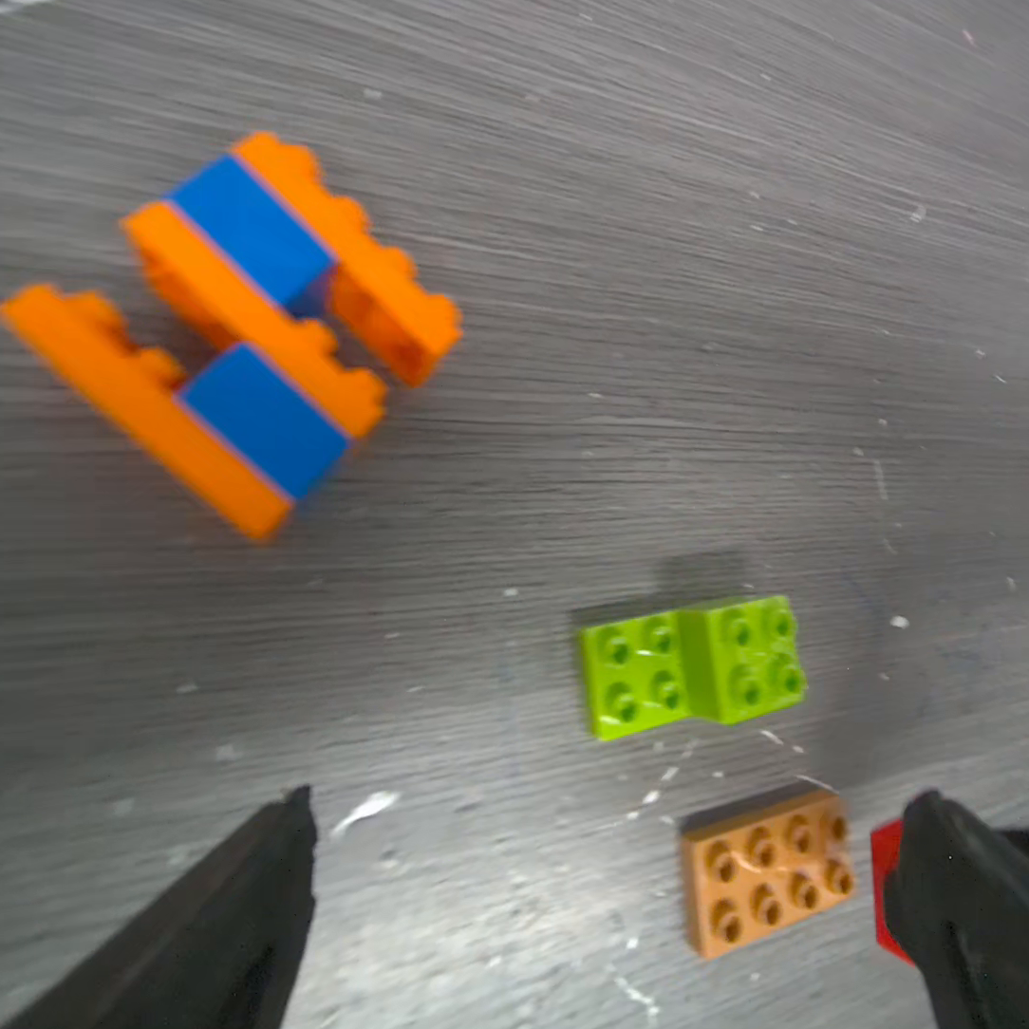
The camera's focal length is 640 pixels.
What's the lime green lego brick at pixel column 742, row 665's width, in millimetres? The lime green lego brick at pixel column 742, row 665: about 35 millimetres.
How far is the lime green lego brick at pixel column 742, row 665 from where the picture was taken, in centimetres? Maybe 19.3 centimetres.
